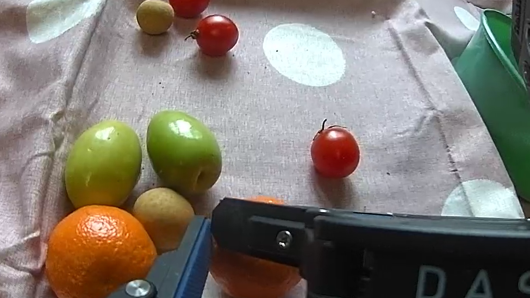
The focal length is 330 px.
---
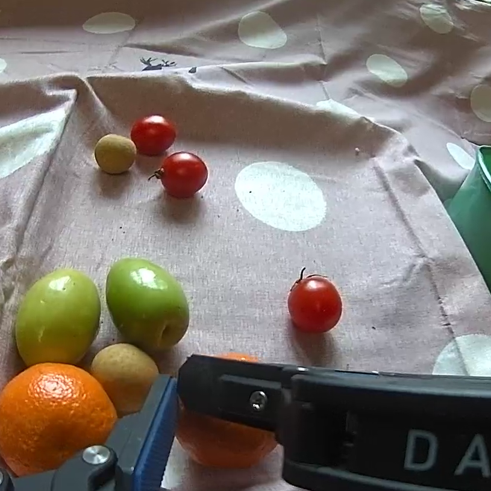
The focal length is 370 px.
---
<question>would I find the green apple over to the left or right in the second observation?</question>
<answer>Left.</answer>
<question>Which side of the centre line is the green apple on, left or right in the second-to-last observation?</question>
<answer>Left.</answer>
